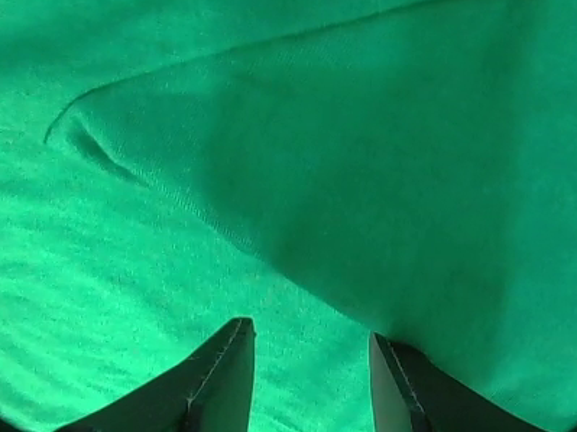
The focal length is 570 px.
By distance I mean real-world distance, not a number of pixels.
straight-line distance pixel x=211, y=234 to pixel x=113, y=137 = 3.7 cm
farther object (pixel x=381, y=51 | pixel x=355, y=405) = Pixel x=355, y=405
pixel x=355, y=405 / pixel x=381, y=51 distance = 13.4 cm
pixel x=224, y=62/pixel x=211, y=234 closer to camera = Pixel x=224, y=62
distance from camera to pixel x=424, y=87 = 11.1 cm
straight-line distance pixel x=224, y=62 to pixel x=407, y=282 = 6.9 cm
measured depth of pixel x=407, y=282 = 14.4 cm
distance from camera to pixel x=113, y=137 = 13.8 cm
